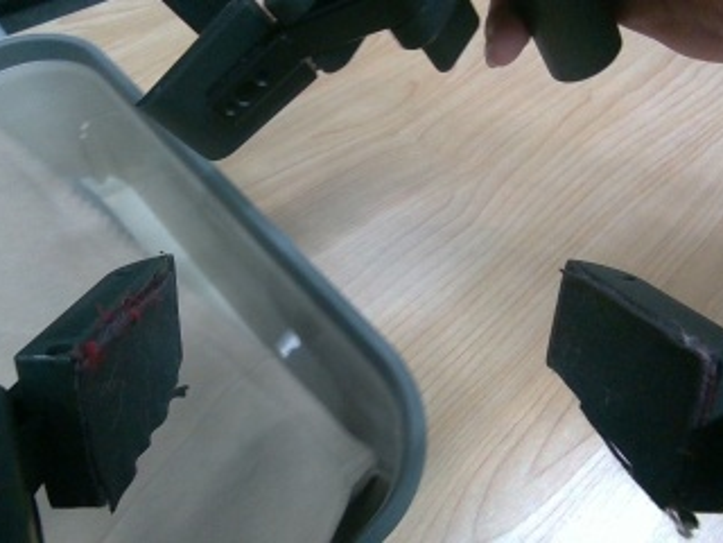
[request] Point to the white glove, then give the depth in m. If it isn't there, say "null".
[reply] null
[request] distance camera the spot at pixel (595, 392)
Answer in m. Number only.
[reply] 0.090
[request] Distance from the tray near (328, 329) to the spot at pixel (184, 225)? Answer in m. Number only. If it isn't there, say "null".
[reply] 0.132
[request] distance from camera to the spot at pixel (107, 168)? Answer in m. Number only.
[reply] 0.283
